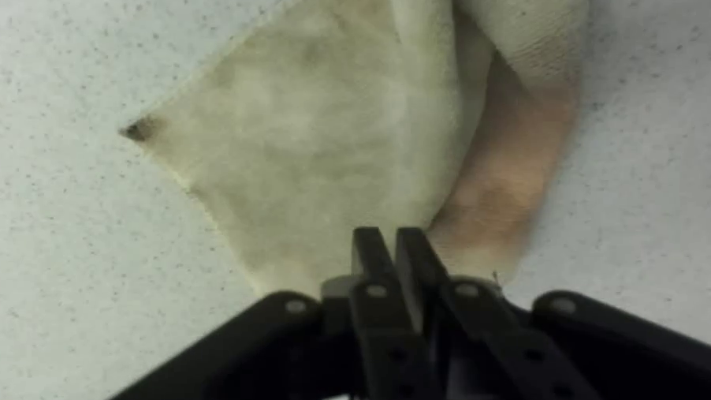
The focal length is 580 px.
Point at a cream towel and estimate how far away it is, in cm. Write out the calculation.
Pixel: (286, 136)
Edges: (165, 100), (578, 100)
Size in the image = 578 - 165 = 413 px
Physical size ~ 17.4 cm
Depth = focal length * physical size / size in the image = 580 * 17.4 / 413 = 24.4 cm
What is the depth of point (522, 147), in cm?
25.1
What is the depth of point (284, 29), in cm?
23.1
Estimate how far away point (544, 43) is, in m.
0.223
